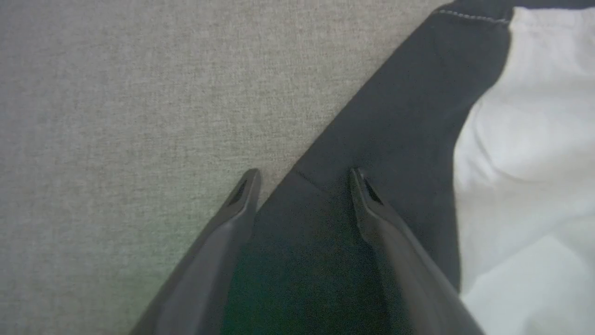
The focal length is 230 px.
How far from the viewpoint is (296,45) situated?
0.373 ft

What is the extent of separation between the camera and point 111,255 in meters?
0.099

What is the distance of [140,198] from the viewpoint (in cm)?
10.3

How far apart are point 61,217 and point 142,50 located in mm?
89

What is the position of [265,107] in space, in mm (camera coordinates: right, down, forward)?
(-15, -25, 109)

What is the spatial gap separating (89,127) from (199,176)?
0.061m

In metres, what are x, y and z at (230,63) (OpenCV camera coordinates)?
(-0.033, -0.047, 0.113)

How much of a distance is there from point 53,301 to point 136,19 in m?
0.142

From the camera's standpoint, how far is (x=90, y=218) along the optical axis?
4.00 inches

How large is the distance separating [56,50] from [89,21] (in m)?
0.024

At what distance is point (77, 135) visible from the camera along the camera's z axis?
0.108 m

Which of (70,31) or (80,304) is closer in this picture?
(80,304)

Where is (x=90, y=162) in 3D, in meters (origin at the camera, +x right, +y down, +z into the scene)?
(-0.098, 0.001, 0.106)

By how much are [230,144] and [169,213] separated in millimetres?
41

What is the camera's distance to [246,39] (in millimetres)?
114

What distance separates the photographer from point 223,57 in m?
0.113

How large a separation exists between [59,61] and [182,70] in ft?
0.228

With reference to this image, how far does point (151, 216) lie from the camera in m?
0.101

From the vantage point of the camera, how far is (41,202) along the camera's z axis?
0.338 feet
